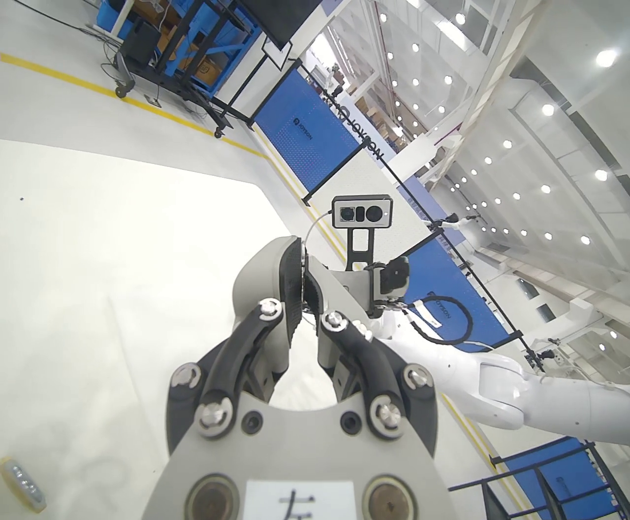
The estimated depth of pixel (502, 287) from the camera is 5.15 m.
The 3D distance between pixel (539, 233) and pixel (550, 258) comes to 0.63 m.
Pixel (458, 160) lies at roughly 6.01 m from the camera.
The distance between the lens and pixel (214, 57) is 2.46 m.
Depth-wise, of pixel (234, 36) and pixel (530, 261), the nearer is pixel (234, 36).
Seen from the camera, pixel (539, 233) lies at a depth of 5.14 m.
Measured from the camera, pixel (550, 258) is 5.10 m away.
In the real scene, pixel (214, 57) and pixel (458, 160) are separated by 6.15 m, point to point.
